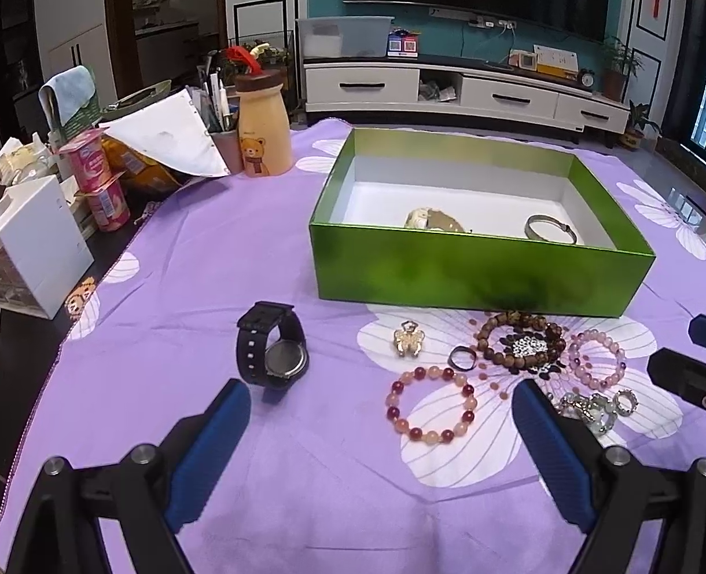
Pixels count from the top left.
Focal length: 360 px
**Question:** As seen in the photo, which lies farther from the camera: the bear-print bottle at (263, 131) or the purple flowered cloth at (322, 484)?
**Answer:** The bear-print bottle is deeper.

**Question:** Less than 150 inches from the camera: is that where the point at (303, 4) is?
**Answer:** Yes.

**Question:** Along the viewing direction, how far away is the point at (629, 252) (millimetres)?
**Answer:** Somewhere near 208 millimetres.

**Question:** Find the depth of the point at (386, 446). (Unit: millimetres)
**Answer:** Estimated at 198 millimetres.

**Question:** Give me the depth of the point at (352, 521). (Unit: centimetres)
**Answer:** About 16.5 centimetres from the camera.

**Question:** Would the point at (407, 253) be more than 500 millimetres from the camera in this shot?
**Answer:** No.

